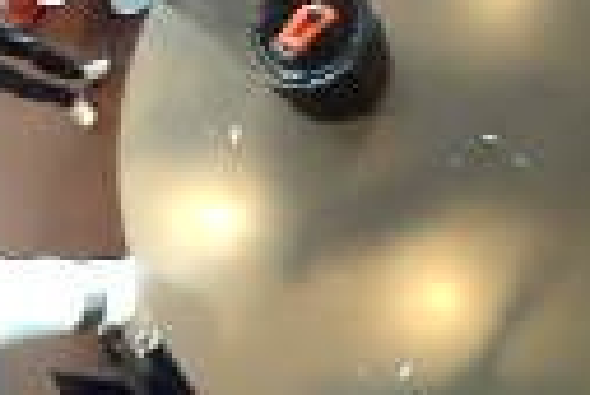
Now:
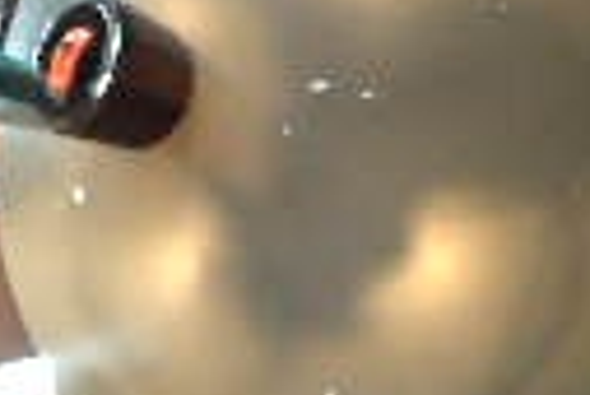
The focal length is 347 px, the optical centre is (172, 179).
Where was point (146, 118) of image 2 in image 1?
[346, 102]
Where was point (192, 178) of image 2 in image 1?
[359, 164]
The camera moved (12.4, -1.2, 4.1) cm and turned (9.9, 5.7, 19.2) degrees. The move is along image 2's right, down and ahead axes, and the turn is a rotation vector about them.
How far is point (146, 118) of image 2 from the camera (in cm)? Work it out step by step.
Match in image 1: (346, 102)
Lens distortion: too large to triangulate
Depth by eye ≈ 27.1 cm
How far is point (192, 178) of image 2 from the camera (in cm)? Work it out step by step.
Match in image 1: (359, 164)
Lens distortion: too large to triangulate
Depth by eye ≈ 28.4 cm
